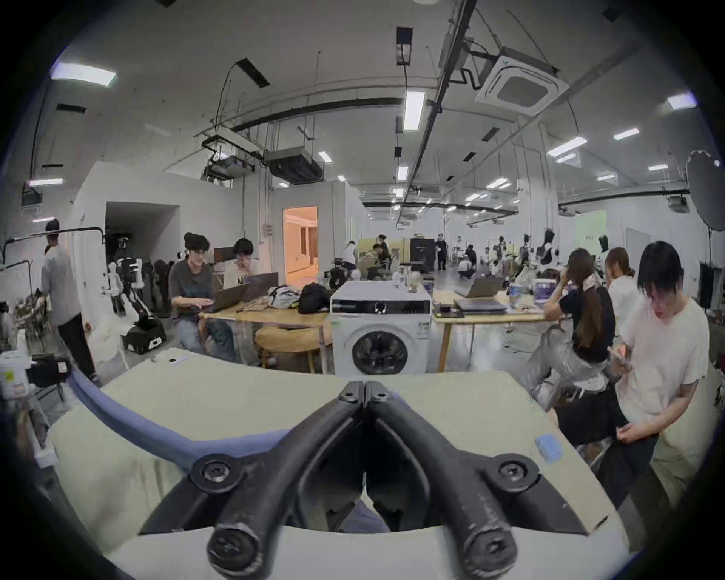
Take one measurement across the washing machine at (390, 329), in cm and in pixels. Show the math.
True span: about 57.1 cm
Edges: (332, 329), (428, 330)
Span in the image = sqrt((428 - 332)^2 + (330 - 329)^2) = 96 px
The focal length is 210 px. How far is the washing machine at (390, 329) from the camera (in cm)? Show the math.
Depth = focal length * true span / span in the image = 210 * 57.1 / 96 = 124.9 cm
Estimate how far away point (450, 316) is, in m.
1.164
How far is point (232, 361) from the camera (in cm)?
153.8
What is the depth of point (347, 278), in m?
2.558
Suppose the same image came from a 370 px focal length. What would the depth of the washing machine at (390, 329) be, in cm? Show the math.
Depth = focal length * true span / span in the image = 370 * 57.1 / 96 = 220.1 cm
